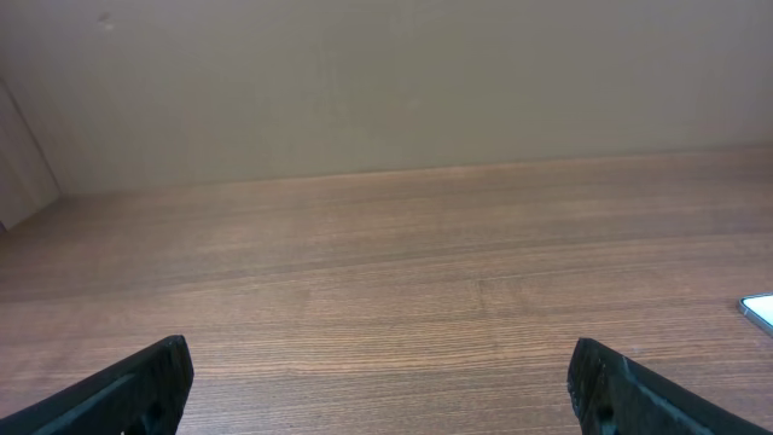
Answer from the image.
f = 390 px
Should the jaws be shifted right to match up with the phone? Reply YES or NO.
YES
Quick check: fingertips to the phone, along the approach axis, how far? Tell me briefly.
0.178 m from the fingertips.
